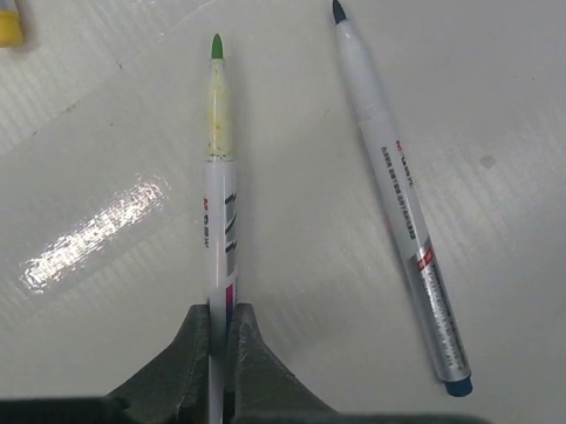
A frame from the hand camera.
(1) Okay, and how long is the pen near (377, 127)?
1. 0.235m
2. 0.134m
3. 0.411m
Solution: 2. 0.134m
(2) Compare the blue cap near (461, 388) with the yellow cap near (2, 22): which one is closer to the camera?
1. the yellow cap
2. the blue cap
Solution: 1. the yellow cap
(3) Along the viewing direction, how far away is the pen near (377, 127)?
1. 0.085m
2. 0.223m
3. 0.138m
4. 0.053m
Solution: 3. 0.138m
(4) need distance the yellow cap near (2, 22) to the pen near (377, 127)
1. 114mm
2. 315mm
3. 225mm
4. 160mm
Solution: 1. 114mm
